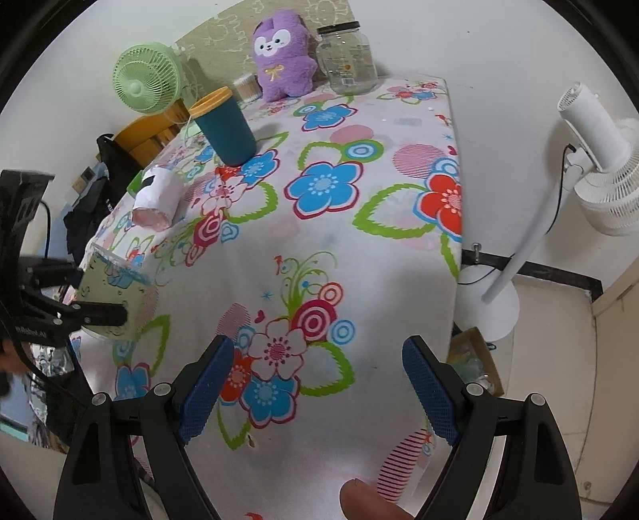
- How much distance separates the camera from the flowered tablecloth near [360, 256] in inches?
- 7 inches
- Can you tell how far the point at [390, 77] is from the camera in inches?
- 15 inches
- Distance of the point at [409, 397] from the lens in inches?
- 5 inches
